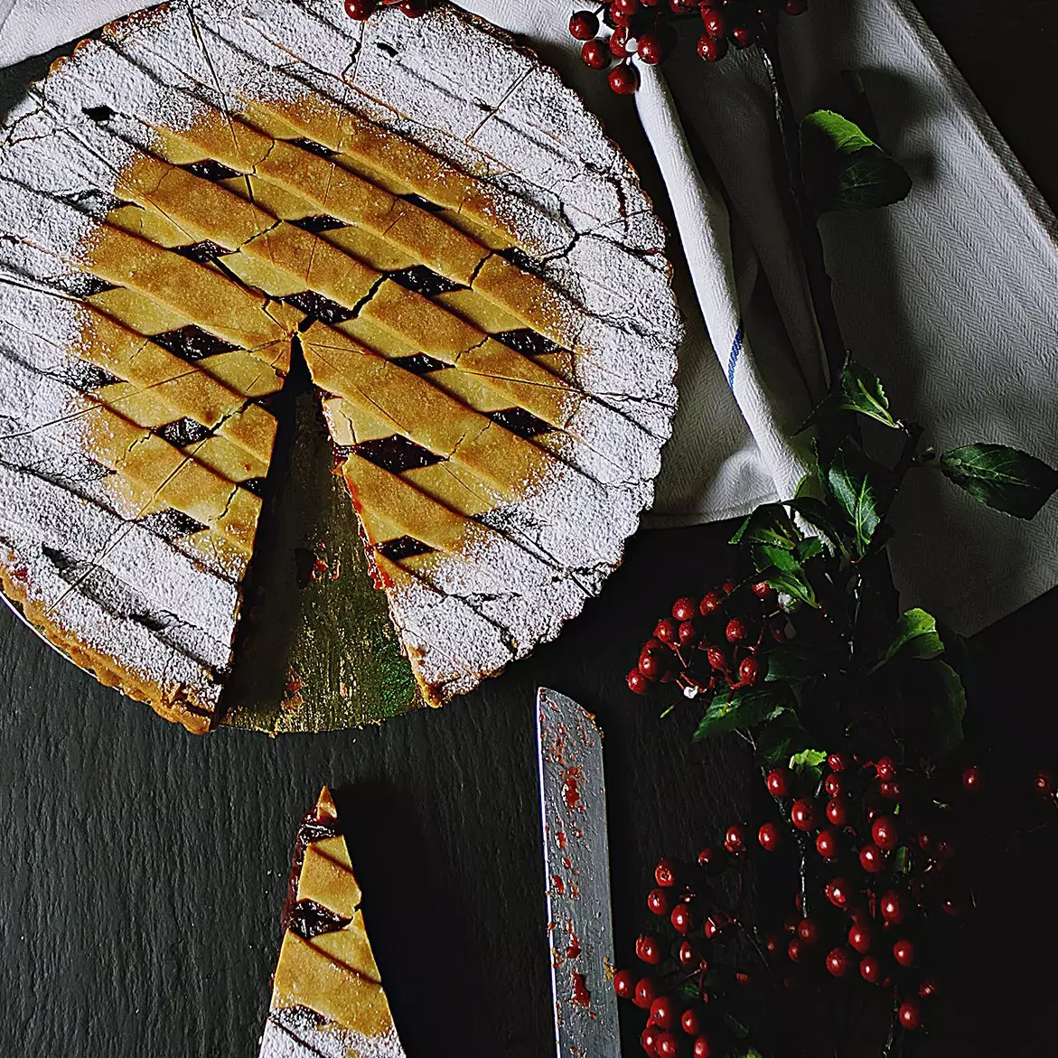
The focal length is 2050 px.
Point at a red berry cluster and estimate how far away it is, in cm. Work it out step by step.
Location: (831, 911)
Opposite edges: (622, 997), (1044, 770)
Size in the image = √((1044 - 622)² + (997 - 770)²) = 479 px
Physical size ≈ 15.8 cm
Distance = focal length × physical size / size in the image = 2050 × 15.8 / 479 = 67.6 cm
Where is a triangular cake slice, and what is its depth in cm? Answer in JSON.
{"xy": [329, 1032], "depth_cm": 72.2}
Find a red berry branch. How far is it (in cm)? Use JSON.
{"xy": [831, 815], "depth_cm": 66.0}
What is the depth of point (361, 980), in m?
0.725
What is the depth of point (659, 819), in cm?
75.1
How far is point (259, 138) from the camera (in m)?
0.776
